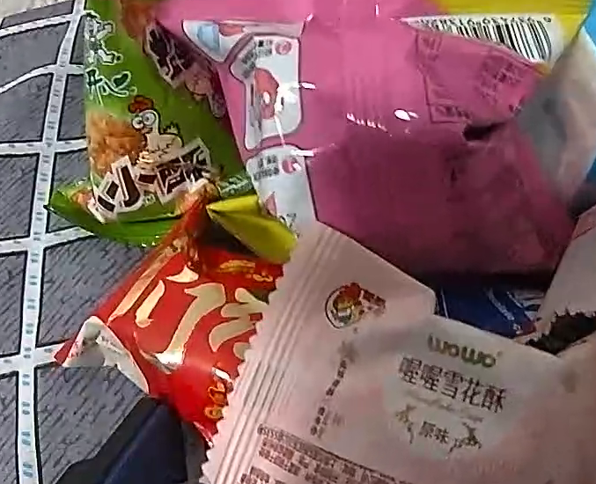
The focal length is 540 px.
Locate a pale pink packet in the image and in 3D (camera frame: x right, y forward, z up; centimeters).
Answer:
(437, 424), at (2.3, 8.5, -3.1)

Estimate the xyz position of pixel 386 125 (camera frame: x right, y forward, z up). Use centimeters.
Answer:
(1.6, 9.7, 2.2)

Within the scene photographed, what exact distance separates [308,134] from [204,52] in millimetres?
34

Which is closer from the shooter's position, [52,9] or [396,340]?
[396,340]

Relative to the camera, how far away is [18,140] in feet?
0.563

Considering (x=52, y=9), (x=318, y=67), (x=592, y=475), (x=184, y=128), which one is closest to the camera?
(x=592, y=475)

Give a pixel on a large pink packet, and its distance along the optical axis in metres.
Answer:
(393, 134), 0.098 metres

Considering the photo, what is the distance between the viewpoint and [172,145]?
0.127m

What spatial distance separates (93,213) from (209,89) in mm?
47

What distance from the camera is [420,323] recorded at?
0.089m

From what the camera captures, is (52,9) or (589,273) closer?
(589,273)

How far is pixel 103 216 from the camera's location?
0.456 feet

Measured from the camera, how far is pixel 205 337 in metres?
0.103

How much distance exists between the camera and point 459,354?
8.6cm

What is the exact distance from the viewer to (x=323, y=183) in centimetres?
10.3

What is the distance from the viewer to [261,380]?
94mm

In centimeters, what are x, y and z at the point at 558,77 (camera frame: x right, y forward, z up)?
(6.4, 12.0, 4.2)

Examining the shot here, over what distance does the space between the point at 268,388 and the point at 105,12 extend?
0.085m

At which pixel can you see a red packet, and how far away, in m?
(191, 327), 0.105 m

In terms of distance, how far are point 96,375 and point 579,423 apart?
0.352ft
